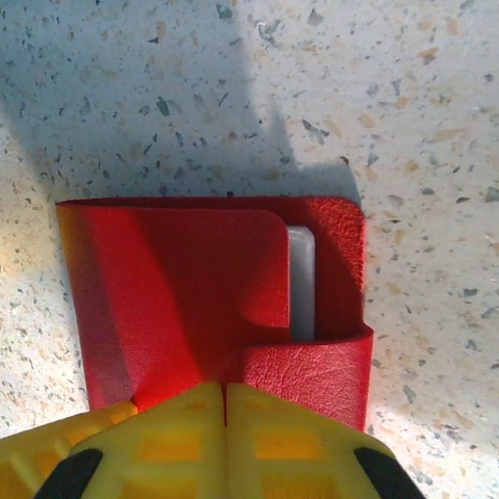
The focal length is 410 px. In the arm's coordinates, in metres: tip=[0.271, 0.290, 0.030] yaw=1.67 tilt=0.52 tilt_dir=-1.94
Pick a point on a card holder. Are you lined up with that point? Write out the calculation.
Card holder: at (200, 292)
Where the gripper would land: (260, 365)
Offset right in the picture ≈ -0.011 m
Offset up in the picture ≈ 0.023 m
Picture right, in the arm's axes = (cos(yaw), sin(yaw)) = (cos(1.67), sin(1.67)) = (-0.099, 0.995)
Picture up, in the arm's axes = (-sin(yaw), cos(yaw)) = (-0.995, -0.099)
Move = offset right * picture right + offset up * picture up = -0.011 * (-0.099, 0.995) + 0.023 * (-0.995, -0.099) = (-0.022, -0.013) m
Goal = tip + move = (0.271, 0.290) + (-0.022, -0.013) = (0.249, 0.277) m
Length of the move = sqrt((-0.022)^2 + (-0.013)^2) = 0.026 m
Lined up (within 0.02 m)? 0.026 >= 0.02, so no
